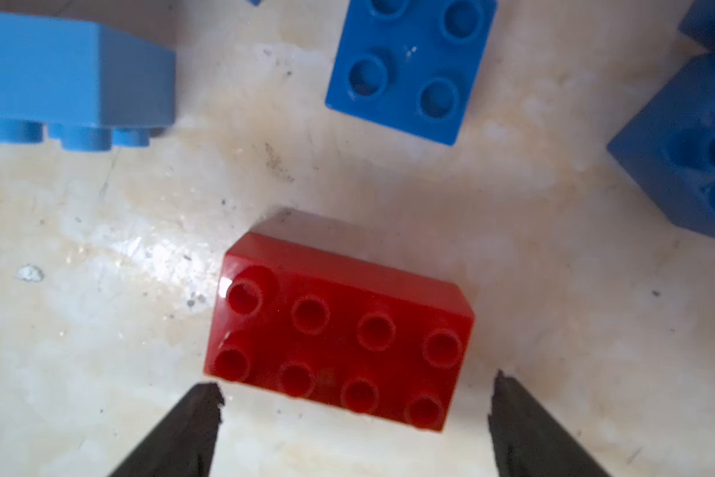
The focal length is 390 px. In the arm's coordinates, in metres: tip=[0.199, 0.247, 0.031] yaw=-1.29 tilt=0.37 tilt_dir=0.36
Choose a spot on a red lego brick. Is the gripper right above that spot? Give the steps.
Red lego brick: pixel (341, 331)
Spot straight below the gripper: (351, 414)
Error right in the image ≈ -0.004 m
Error up in the image ≈ 0.020 m
Image right, in the arm's axes = (cos(yaw), sin(yaw)) = (cos(-1.29), sin(-1.29)) = (0.277, -0.961)
Image up, in the arm's axes = (-sin(yaw), cos(yaw)) = (0.961, 0.277)
Move = error right * image right + error up * image up = -0.004 * (0.277, -0.961) + 0.020 * (0.961, 0.277) = (0.018, 0.009) m
Target = tip + move = (0.199, 0.247) + (0.018, 0.009) = (0.217, 0.256) m
Length of the move = sqrt(0.018^2 + 0.009^2) = 0.02012 m
Lined up (within 0.02 m)? 0.02012 >= 0.02, so no
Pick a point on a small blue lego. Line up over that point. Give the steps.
Small blue lego: pixel (417, 26)
Spot straight below the gripper: (351, 414)
Error right in the image ≈ 0.013 m
Error up in the image ≈ 0.086 m
Image right, in the arm's axes = (cos(yaw), sin(yaw)) = (cos(-1.29), sin(-1.29)) = (0.277, -0.961)
Image up, in the arm's axes = (-sin(yaw), cos(yaw)) = (0.961, 0.277)
Move = error right * image right + error up * image up = 0.013 * (0.277, -0.961) + 0.086 * (0.961, 0.277) = (0.086, 0.011) m
Target = tip + move = (0.199, 0.247) + (0.086, 0.011) = (0.285, 0.258) m
Length of the move = sqrt(0.086^2 + 0.011^2) = 0.087 m
Lined up before the move (within 0.02 m)? 0.087 >= 0.02, so no
